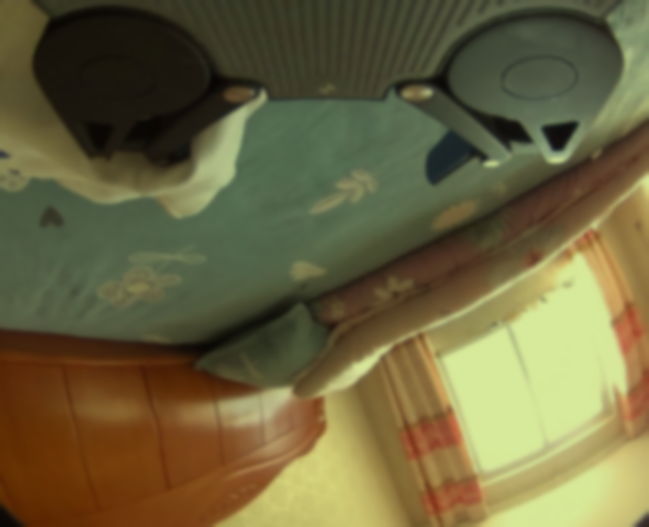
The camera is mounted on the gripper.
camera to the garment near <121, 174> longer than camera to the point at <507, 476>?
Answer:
no
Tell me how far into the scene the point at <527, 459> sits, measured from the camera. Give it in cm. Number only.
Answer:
175.1
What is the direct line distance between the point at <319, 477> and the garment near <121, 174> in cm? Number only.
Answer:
173.1
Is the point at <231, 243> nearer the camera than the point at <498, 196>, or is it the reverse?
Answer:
point at <231, 243>
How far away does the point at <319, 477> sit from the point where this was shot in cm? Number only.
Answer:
130.2
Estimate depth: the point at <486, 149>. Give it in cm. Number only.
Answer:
8.2
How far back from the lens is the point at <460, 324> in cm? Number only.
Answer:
224.6
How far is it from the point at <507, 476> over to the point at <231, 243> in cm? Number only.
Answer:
291.8
